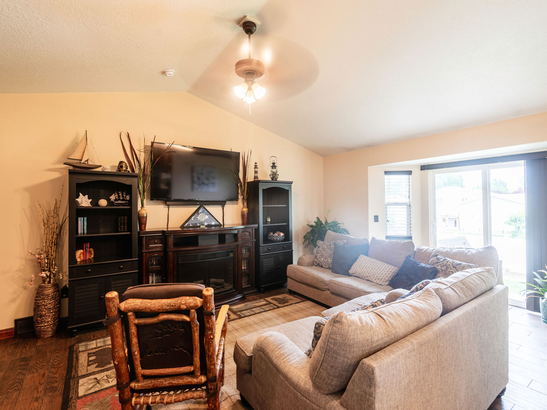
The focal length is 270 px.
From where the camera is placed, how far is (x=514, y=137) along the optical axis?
3188mm

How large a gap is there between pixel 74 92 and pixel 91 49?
3.49 feet

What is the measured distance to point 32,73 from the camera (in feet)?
8.59

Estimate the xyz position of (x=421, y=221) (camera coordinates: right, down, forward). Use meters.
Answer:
(2.57, 0.29, 4.77)

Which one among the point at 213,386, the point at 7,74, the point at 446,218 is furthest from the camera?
the point at 446,218

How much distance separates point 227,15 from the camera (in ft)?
7.51

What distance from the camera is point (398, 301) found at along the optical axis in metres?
1.46

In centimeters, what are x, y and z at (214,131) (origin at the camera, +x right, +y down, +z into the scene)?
(-95, -117, 428)

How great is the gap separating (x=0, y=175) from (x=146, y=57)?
6.67 ft

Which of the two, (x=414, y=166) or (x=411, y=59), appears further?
(x=414, y=166)

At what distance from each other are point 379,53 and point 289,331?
8.39 feet

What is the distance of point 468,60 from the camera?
245 cm

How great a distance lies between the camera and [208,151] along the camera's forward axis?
159 inches

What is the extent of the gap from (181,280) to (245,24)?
9.67 ft

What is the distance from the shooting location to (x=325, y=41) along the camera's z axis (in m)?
2.51

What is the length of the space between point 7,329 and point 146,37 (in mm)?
3368

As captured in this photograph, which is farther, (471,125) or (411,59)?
(471,125)

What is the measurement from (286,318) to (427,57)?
10.1 ft

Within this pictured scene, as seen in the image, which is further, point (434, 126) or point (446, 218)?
point (446, 218)

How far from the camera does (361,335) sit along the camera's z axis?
111cm

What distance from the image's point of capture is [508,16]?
1.99m

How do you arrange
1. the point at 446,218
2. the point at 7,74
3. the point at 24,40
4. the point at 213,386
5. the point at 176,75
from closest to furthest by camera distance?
the point at 213,386 → the point at 24,40 → the point at 7,74 → the point at 176,75 → the point at 446,218

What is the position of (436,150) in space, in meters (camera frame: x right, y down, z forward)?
(2.30, -0.77, 3.89)
